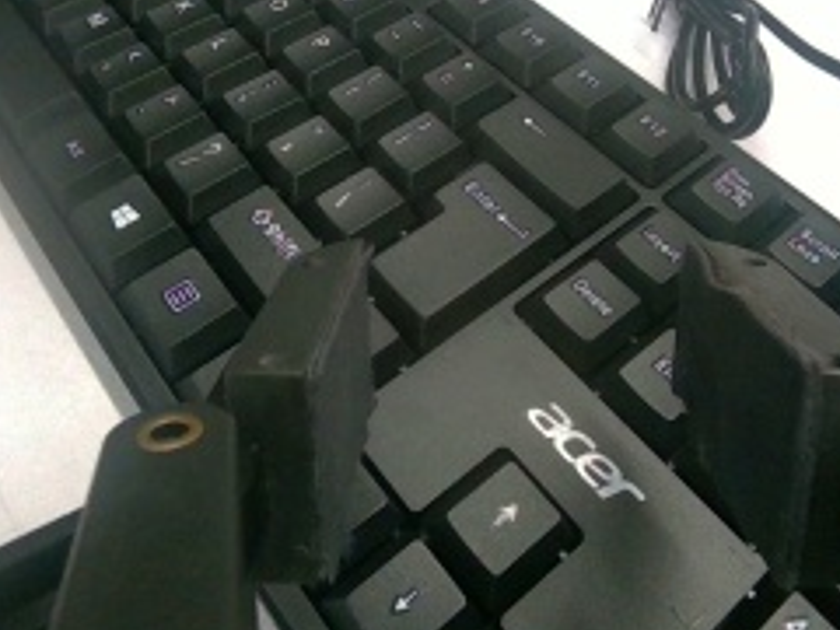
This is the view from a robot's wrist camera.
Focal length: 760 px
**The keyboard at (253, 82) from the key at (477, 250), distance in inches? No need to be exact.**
approximately 3 inches

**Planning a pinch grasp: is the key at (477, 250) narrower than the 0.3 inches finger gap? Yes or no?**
no

